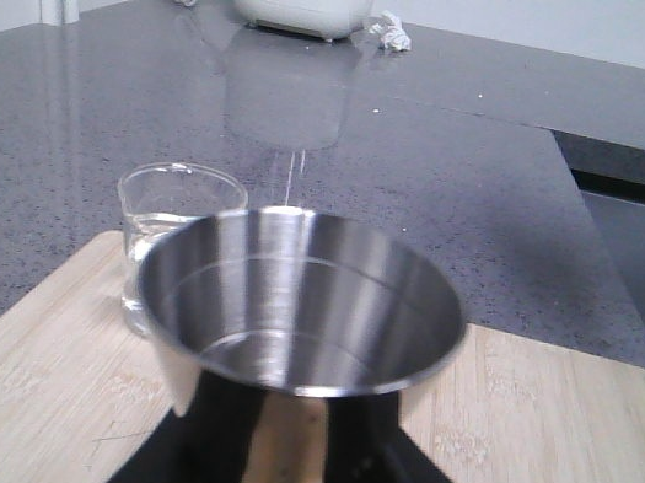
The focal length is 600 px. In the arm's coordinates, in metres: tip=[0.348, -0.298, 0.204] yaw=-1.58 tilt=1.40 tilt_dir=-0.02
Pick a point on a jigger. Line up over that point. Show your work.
Jigger: at (294, 318)
Going straight down, the gripper lands at: (277, 442)
Error right in the image ≈ 0.001 m
Error up in the image ≈ 0.010 m
Image right, in the arm's axes = (cos(yaw), sin(yaw)) = (cos(-1.58), sin(-1.58)) = (-0.009, -1.000)
Image up, in the arm's axes = (-sin(yaw), cos(yaw)) = (1.000, -0.009)
Move = error right · image right + error up · image up = 0.001 · (-0.009, -1.000) + 0.010 · (1.000, -0.009) = (0.010, -0.001) m
Target = tip + move = (0.348, -0.298) + (0.010, -0.001) = (0.358, -0.299) m
Length of the move = √(0.010² + (-0.001)²) = 0.010 m
Lined up already (within 0.02 m)? 0.010 < 0.02, so yes
